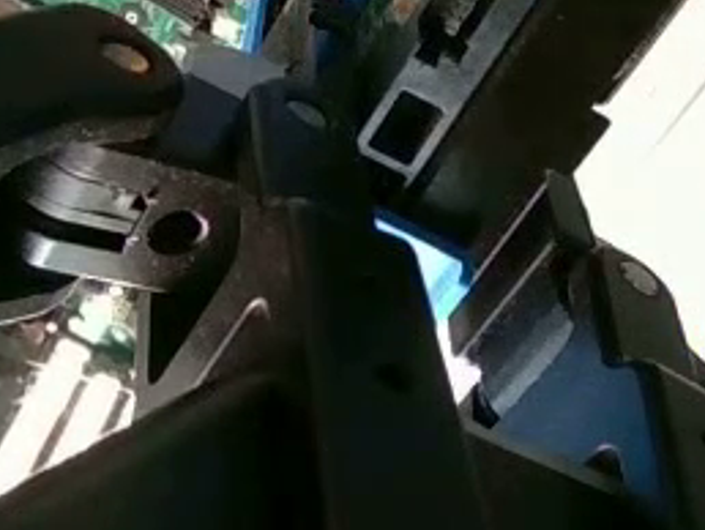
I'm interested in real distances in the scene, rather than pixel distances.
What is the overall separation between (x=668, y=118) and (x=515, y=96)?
0.328 metres

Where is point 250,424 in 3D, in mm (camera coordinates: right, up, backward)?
(-8, -12, -83)

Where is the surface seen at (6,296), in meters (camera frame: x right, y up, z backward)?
(-0.037, -0.003, -0.116)

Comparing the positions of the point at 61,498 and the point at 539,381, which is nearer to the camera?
the point at 61,498

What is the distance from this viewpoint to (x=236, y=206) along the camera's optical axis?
115 millimetres

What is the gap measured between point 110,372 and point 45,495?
46.4cm

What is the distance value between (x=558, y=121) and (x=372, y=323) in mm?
64

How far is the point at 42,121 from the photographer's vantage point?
0.315 ft

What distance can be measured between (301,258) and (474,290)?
0.189 ft

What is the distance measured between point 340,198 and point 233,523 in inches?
1.59

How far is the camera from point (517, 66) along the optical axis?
0.457 feet

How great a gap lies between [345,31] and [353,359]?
3.40 inches

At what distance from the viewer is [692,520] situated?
0.087 metres

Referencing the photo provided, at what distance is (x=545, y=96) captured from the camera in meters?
0.141

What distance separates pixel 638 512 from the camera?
93mm

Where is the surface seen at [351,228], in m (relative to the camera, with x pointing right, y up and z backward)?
(0.000, 0.003, -0.099)

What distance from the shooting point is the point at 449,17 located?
0.140m

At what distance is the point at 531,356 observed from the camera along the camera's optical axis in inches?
5.09

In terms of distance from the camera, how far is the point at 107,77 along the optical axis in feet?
0.344

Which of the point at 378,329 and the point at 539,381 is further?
the point at 539,381
